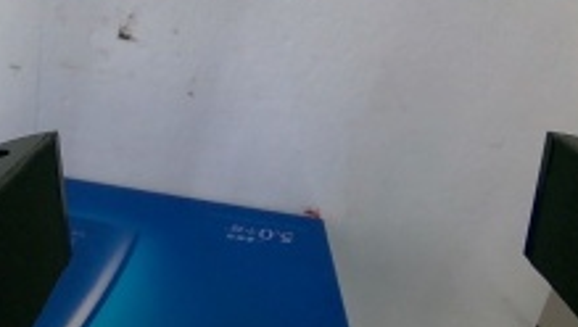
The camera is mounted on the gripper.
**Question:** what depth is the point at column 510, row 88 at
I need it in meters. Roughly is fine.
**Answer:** It's 0.30m away.

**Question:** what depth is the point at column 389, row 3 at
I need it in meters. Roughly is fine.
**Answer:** It's 0.28m away.

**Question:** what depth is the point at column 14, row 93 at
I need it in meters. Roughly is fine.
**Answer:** It's 0.28m away.

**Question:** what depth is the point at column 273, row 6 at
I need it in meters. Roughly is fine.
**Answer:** It's 0.27m away.

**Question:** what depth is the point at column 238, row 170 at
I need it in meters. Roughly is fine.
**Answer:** It's 0.30m away.

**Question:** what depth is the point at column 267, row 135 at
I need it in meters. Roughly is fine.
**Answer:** It's 0.30m away.

